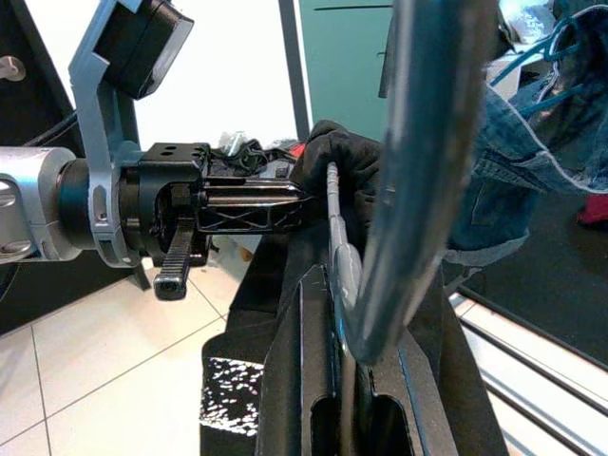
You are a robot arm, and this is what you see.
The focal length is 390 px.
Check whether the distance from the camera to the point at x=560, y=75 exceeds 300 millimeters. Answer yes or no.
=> Yes.
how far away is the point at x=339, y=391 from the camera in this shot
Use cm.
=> 6.9 centimeters.
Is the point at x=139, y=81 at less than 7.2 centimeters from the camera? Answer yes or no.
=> No.
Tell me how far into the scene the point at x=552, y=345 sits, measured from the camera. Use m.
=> 0.895 meters.
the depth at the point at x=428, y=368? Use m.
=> 0.071 meters.
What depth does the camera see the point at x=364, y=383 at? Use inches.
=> 2.6 inches.
